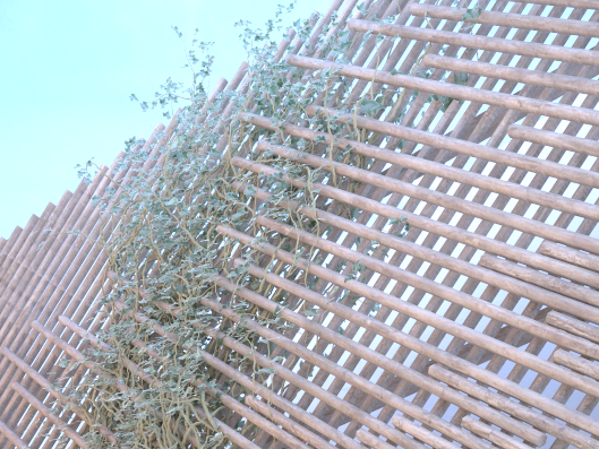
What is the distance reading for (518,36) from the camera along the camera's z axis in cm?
313

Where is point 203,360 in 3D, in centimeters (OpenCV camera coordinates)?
(-32, 40, 314)

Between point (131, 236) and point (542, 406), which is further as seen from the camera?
point (131, 236)

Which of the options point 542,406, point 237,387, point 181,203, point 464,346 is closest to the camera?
point 542,406

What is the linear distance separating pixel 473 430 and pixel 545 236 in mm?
539

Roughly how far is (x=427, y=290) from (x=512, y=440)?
1.96ft

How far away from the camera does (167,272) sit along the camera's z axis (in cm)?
356

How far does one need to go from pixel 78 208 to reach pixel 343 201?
1637mm

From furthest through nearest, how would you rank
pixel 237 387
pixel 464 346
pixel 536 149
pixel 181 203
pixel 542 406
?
pixel 181 203 > pixel 237 387 > pixel 536 149 > pixel 464 346 > pixel 542 406

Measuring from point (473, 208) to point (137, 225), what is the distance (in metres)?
1.43

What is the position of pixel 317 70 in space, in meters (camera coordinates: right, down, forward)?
(0.07, -0.44, 3.42)

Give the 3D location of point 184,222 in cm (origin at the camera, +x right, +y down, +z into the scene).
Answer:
(-39, 0, 356)

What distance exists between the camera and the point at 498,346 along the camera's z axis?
237 centimetres

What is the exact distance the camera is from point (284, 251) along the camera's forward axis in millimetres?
3177

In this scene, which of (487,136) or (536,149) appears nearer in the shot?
(536,149)

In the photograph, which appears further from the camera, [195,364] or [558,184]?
[195,364]

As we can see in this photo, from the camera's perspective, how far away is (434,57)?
10.6 feet

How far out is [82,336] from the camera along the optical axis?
370cm

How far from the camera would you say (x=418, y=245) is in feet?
9.15

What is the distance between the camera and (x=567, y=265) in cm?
239

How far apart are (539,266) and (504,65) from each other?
33.0 inches

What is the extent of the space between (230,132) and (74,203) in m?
1.13

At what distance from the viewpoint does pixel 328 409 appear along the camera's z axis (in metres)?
2.79
